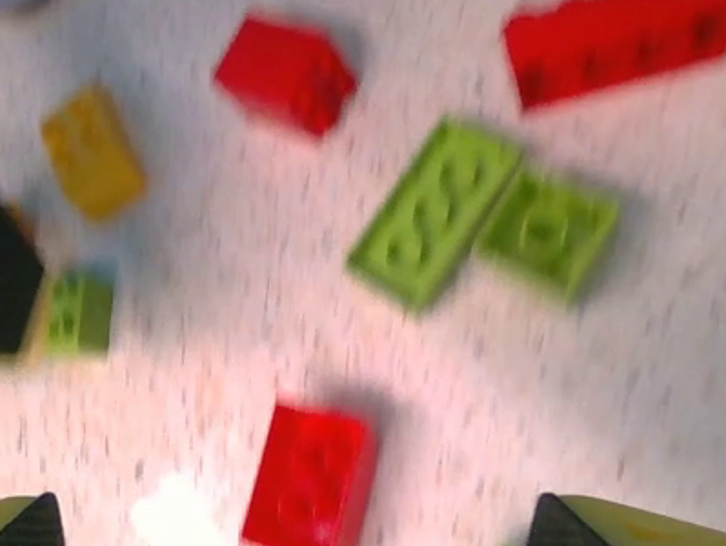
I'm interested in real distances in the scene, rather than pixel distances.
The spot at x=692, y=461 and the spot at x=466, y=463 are 6.3 cm apart.
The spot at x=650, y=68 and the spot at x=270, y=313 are 15.2 cm apart.
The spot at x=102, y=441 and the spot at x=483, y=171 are 17.8 cm apart.
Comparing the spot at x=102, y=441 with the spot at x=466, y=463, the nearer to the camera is the spot at x=466, y=463.
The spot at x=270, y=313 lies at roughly 26.6 cm from the camera.
